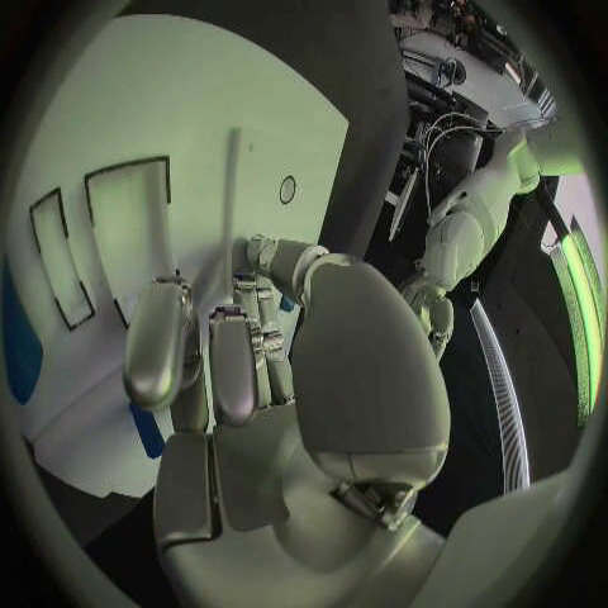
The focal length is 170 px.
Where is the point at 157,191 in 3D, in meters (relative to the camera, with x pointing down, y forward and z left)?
(-0.047, 0.064, 0.076)

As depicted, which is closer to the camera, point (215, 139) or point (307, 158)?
point (215, 139)

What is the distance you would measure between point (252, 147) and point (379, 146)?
31.5cm

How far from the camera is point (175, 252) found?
0.089 meters

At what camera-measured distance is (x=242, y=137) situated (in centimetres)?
8.7

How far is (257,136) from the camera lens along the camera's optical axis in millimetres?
95

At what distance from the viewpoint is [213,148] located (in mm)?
77

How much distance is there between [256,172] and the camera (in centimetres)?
11.0

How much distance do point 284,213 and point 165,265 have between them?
111 millimetres

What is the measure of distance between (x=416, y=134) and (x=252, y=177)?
4.592 feet

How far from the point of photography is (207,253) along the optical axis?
111mm

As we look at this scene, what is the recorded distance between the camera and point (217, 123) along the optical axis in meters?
0.070

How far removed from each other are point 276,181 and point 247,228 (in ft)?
0.134

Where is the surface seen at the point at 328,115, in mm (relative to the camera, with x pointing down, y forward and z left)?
(-155, 133, -30)

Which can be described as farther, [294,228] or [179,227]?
[294,228]

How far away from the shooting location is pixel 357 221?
1.188ft
